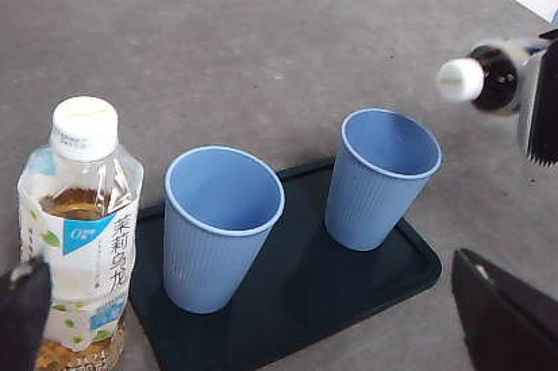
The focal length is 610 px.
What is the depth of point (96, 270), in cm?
32.3
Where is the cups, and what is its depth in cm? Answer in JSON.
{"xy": [387, 178], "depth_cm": 47.5}
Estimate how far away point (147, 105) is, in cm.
64.8
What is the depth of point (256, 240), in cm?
40.4
